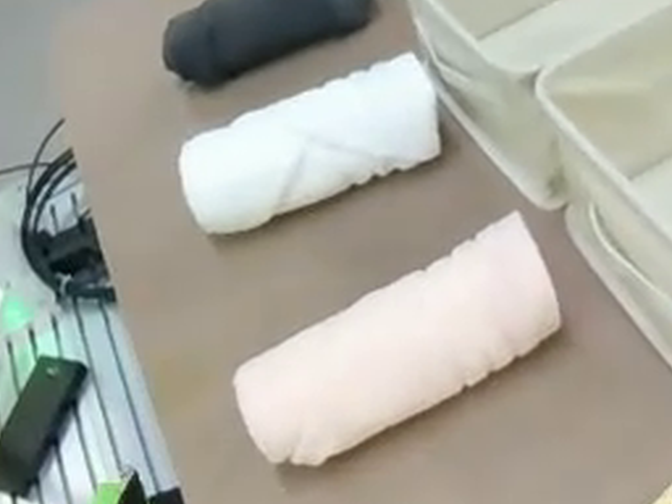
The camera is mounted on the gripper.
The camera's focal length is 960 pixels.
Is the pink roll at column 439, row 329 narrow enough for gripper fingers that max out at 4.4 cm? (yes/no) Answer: no
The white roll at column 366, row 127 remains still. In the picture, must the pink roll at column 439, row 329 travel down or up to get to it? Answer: up
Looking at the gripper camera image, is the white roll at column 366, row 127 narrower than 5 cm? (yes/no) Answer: no
